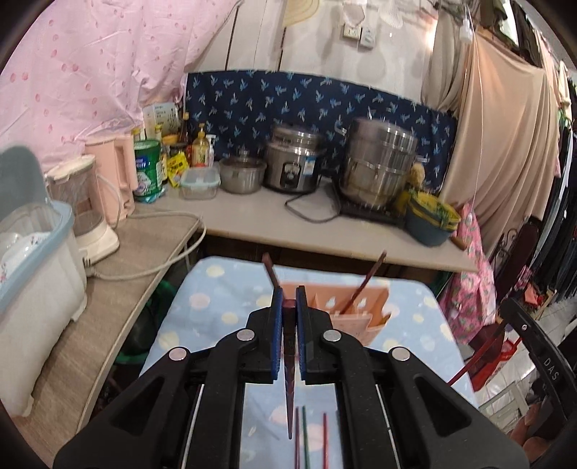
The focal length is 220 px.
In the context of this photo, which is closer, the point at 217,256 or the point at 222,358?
the point at 222,358

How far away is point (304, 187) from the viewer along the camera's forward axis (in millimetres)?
887

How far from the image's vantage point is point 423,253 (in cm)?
69.5

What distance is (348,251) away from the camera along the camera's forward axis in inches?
25.04

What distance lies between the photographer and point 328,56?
34.25 inches

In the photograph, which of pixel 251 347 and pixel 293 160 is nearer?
pixel 251 347

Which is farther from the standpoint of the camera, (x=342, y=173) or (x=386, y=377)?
(x=342, y=173)

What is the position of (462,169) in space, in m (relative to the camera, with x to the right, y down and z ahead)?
(0.914, -0.343, 0.870)

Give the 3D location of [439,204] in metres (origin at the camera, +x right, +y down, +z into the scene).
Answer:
(0.562, -0.111, 0.689)

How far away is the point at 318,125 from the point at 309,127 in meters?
0.046

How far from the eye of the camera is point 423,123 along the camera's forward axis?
0.903 m

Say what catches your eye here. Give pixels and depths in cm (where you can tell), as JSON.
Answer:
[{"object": "table", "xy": [224, 295], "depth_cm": 46.9}, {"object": "green-labelled tub", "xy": [148, 166], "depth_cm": 60.9}, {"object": "clear lidded food box", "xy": [200, 184]}, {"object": "dark red chopstick", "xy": [289, 378]}]

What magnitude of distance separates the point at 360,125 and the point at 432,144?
52.9 cm

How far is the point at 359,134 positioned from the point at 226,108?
0.685 metres

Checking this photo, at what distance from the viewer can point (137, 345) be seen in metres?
0.470

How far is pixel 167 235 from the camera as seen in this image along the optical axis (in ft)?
1.675

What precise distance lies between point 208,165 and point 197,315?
0.745 metres

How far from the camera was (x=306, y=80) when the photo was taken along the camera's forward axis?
86.3 cm
